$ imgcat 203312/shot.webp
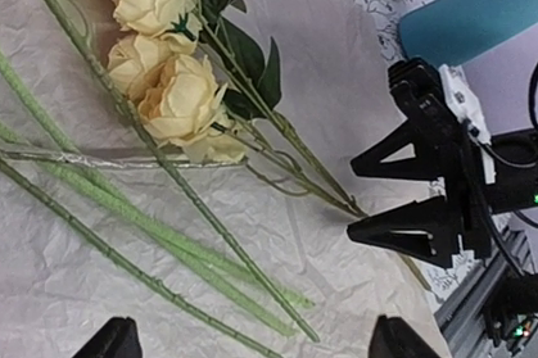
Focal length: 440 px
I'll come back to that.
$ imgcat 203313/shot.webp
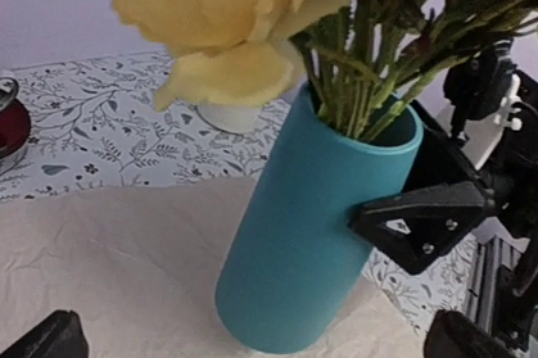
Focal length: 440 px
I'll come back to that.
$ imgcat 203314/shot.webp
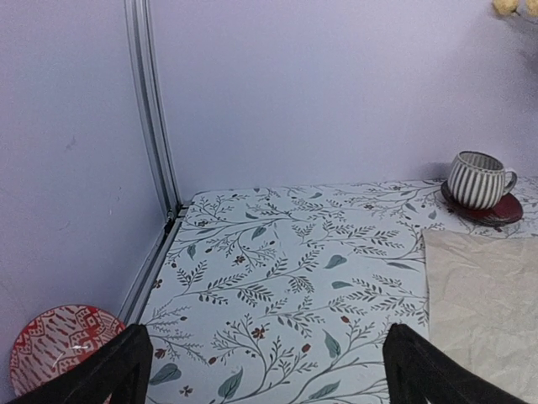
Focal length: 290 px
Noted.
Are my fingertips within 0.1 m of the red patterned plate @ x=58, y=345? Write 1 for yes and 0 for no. 0
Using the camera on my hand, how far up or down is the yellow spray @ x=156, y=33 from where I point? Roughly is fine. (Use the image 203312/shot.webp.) Up by 0.03 m.
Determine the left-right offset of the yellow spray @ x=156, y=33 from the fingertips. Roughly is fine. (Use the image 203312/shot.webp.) Left by 0.06 m.
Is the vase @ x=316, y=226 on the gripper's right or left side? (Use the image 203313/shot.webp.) Right.
